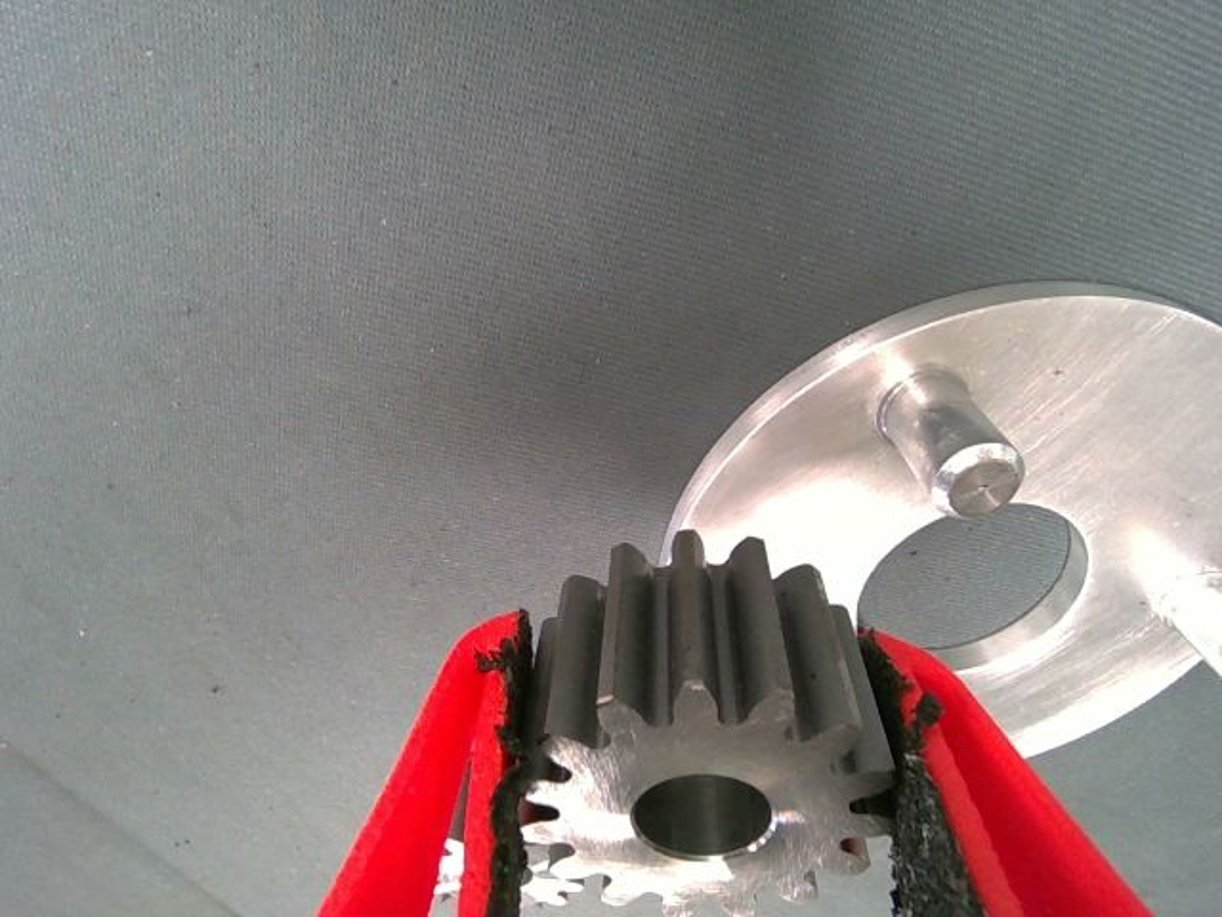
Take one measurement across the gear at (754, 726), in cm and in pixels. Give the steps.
Actual size ≈ 3.7 cm
Edges: (529, 719), (882, 730)
Apparent size = √((882 - 529)² + (730 - 719)²) = 353 px
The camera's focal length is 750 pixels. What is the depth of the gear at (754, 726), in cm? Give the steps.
Depth = focal length × actual size / apparent size = 750 × 3.7 / 353 = 7.9 cm
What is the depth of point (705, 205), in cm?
11.8
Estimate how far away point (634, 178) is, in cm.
11.5
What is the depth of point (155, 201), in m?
0.113
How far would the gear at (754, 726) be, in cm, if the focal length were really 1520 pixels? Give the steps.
Depth = focal length × actual size / apparent size = 1520 × 3.7 / 353 = 15.9 cm
